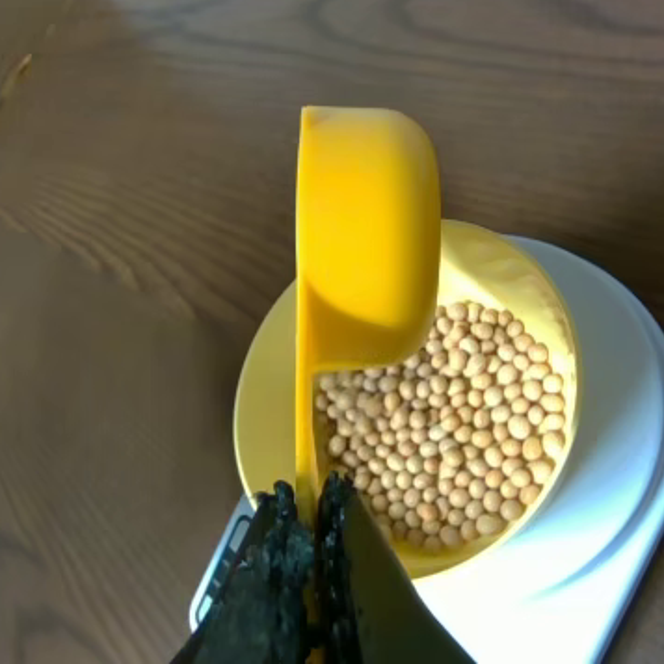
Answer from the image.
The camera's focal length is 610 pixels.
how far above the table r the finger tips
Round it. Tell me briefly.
The fingertips are 16 cm off the table.
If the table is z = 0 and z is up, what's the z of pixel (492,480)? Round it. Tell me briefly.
Relative to the table, the height of pixel (492,480) is 5 cm.
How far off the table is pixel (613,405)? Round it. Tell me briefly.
Measured up from the table, pixel (613,405) is at 4 cm.
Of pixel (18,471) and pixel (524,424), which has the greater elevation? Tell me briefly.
The one that's higher is pixel (524,424).
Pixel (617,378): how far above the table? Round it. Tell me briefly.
Relative to the table, the height of pixel (617,378) is 4 cm.
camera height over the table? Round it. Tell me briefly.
The lens's height over the table is 25 cm.
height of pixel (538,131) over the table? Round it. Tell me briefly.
Measured up from the table, pixel (538,131) is at 0 cm.
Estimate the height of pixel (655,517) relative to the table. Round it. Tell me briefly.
Measured up from the table, pixel (655,517) is at 2 cm.
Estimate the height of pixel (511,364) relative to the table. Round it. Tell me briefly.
Pixel (511,364) is 5 cm above the table.
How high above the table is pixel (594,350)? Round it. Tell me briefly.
Pixel (594,350) is 4 cm above the table.
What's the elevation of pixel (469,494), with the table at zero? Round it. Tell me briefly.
Relative to the table, the height of pixel (469,494) is 4 cm.
